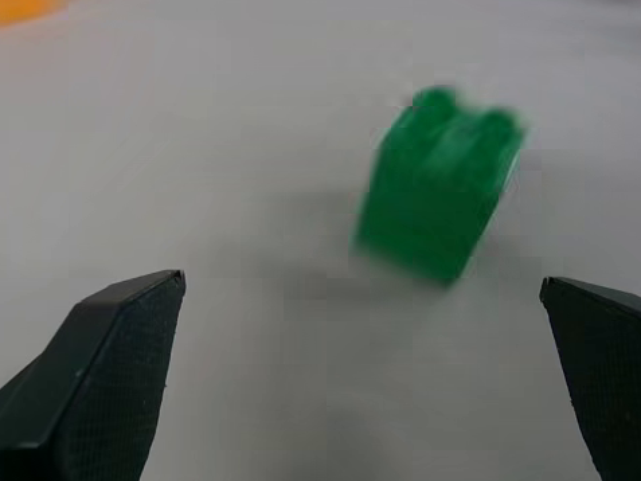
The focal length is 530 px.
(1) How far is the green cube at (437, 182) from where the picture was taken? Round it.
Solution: 0.13 metres
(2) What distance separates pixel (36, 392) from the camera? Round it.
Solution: 0.06 metres
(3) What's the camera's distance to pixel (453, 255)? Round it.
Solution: 0.14 metres
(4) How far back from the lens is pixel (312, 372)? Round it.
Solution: 0.12 metres
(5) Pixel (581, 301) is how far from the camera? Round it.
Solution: 0.09 metres
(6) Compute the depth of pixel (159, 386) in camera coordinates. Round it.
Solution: 0.08 metres
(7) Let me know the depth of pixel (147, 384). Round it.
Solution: 0.08 metres
